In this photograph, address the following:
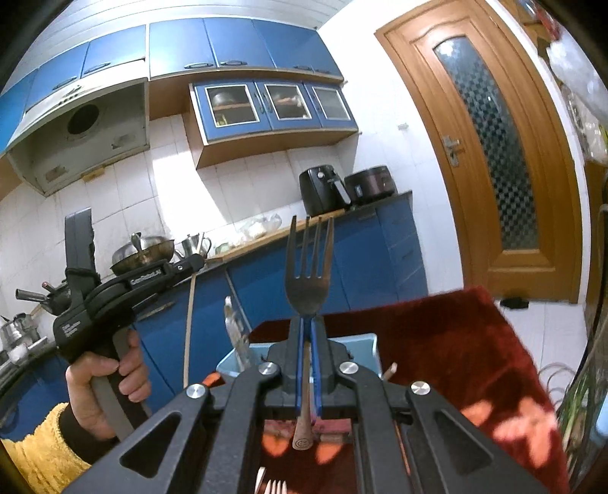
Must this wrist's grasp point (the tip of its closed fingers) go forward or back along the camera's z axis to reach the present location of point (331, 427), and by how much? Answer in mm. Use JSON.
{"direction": "forward", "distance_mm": 76}

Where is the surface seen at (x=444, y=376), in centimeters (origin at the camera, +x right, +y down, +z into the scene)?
(18.3, 14.7, 23.8)

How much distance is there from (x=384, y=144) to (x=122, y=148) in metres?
1.592

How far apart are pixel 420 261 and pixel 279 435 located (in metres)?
1.497

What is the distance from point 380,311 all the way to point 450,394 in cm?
27.5

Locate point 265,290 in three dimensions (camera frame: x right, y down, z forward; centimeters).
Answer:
(-14.6, 9.9, 84.8)

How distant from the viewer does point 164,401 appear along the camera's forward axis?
611 mm

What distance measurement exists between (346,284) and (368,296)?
0.176 metres

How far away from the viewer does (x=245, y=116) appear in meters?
0.990

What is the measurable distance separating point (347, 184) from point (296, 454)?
1.441 m

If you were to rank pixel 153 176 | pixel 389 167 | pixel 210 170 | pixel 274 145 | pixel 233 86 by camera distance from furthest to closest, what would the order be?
pixel 389 167, pixel 274 145, pixel 210 170, pixel 153 176, pixel 233 86

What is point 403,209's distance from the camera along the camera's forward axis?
134.7 cm

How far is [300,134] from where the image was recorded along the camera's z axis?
4.064 feet

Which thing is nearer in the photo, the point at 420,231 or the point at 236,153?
the point at 236,153

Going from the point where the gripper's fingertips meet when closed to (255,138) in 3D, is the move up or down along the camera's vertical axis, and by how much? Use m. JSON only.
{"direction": "up", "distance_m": 0.686}

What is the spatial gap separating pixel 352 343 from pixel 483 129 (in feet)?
4.416

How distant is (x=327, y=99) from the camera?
1.290 metres

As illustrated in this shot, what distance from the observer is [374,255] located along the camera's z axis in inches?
46.50

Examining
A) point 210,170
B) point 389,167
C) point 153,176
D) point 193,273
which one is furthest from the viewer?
point 389,167

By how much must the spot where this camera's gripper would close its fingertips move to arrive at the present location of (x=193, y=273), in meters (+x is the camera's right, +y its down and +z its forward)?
(-0.126, -0.025, 0.111)

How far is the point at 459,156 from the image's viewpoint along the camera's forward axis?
1.006m

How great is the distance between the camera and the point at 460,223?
116.5 cm

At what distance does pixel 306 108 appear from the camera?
1.190 m

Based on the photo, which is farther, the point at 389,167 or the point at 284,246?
the point at 389,167

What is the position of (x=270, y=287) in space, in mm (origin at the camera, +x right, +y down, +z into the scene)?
(-128, 88, 861)

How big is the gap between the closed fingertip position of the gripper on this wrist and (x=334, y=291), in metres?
0.918

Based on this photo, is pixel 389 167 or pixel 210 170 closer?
pixel 210 170
